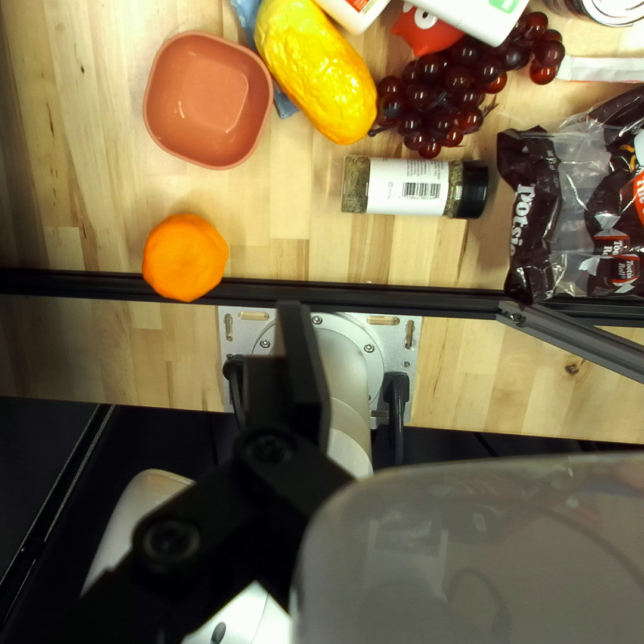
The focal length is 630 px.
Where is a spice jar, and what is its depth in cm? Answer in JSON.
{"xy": [393, 186], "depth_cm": 47.3}
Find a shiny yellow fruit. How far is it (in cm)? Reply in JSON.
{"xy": [318, 68], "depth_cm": 43.7}
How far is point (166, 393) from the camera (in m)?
0.665
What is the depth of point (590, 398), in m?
0.588
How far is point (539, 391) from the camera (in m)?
0.593
